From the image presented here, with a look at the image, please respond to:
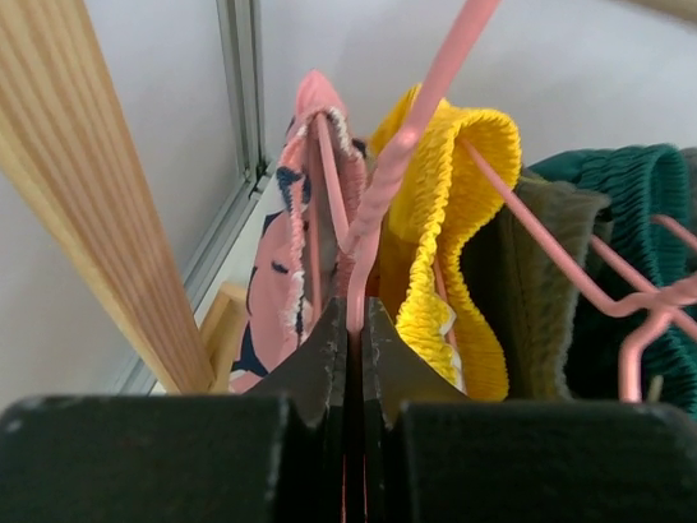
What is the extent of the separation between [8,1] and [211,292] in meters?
0.496

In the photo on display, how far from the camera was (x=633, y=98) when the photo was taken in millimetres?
415

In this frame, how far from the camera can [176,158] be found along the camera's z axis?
1.647 ft

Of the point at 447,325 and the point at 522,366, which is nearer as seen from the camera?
the point at 522,366

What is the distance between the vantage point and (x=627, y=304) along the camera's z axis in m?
0.131

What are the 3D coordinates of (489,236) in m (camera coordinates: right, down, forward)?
(0.074, -0.013, 0.255)

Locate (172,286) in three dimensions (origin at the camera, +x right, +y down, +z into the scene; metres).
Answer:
(-0.110, 0.015, 0.310)

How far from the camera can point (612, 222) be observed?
23.1cm

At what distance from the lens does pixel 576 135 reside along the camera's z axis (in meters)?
0.471

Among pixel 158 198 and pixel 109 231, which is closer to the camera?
pixel 109 231

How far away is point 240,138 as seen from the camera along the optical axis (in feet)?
2.075

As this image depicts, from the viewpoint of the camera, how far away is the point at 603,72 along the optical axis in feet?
1.331

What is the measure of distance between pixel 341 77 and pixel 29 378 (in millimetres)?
406

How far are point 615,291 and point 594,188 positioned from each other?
0.071 meters

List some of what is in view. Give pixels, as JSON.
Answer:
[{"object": "pink hanger", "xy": [396, 183]}]

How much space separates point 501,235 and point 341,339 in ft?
0.541

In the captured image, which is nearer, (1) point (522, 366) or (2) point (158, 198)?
(1) point (522, 366)

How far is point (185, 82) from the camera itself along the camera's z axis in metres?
0.457
